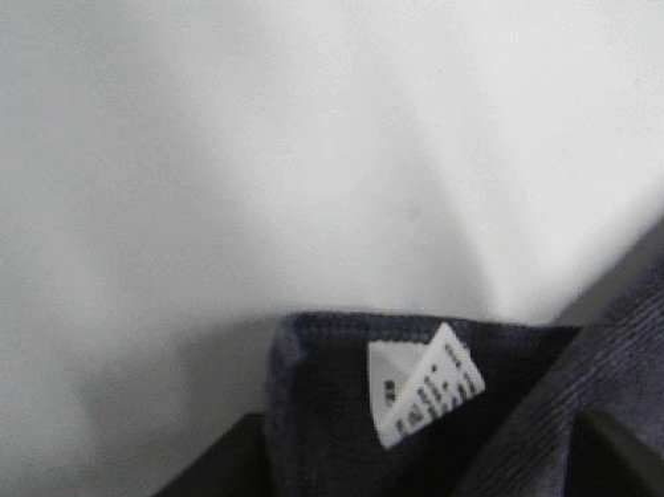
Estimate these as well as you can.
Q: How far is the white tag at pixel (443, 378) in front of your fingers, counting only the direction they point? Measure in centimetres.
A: 1.6 centimetres
